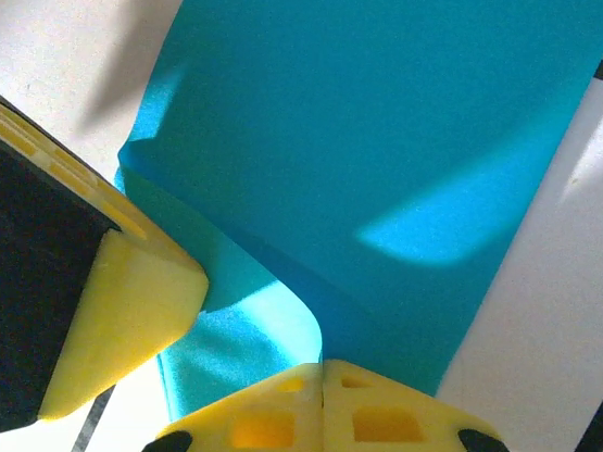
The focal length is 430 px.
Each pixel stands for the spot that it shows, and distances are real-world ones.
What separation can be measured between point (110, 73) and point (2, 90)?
0.135ft

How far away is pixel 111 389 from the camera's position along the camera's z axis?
0.374 ft

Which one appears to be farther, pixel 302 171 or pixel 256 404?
pixel 302 171

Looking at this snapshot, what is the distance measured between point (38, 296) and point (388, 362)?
67 millimetres

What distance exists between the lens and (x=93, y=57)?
124mm

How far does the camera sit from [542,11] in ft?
0.28

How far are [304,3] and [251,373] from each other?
8.9 centimetres

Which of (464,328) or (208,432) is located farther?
(464,328)

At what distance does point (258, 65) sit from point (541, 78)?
0.210 feet

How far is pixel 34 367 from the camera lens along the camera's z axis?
0.224 feet

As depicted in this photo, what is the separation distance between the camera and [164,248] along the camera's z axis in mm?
92

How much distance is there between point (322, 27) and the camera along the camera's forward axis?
102 mm

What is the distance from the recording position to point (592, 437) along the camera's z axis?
0.08m

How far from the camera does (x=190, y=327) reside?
0.10 metres

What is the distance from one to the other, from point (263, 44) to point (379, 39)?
1.14 inches

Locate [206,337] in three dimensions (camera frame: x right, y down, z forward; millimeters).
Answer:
(-23, 27, 105)

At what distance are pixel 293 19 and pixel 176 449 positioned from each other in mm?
94

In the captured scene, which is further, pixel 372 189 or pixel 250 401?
pixel 372 189

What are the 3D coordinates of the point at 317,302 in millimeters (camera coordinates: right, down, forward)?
(4, 17, 97)

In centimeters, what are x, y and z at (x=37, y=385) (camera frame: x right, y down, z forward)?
(-4.2, 2.6, 6.9)

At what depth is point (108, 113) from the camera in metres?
0.12
